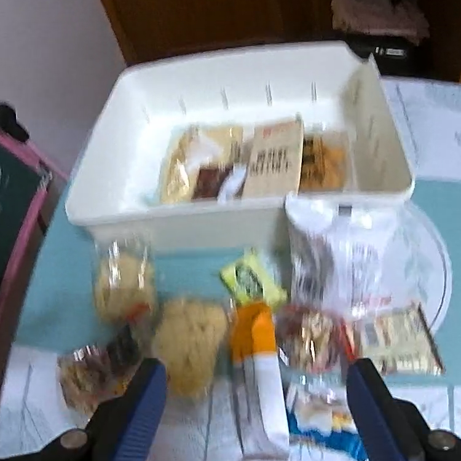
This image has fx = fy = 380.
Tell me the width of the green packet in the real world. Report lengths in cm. 3.8 cm
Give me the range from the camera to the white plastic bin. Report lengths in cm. 42.6 cm
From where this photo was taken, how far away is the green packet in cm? 33.1 cm
